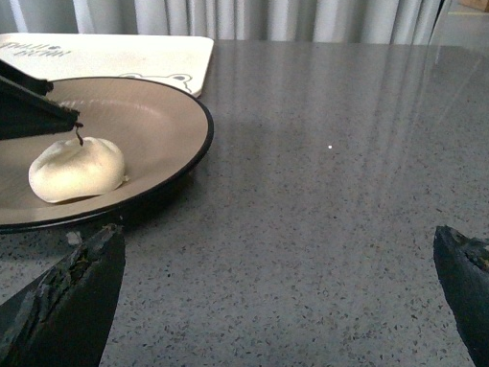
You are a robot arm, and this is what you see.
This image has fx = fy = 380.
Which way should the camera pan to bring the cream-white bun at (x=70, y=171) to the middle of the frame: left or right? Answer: Left.
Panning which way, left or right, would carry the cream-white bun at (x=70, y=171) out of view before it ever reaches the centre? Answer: Right.
